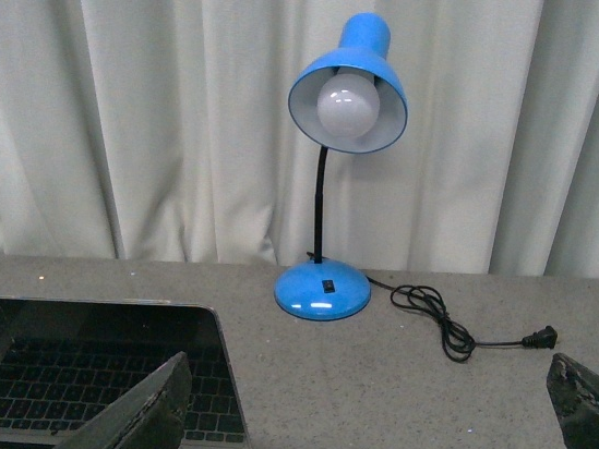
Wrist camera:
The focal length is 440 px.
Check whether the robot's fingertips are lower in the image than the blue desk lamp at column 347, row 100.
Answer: Yes.
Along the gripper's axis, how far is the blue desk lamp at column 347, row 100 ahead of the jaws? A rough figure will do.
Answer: I'd say 0.34 meters.
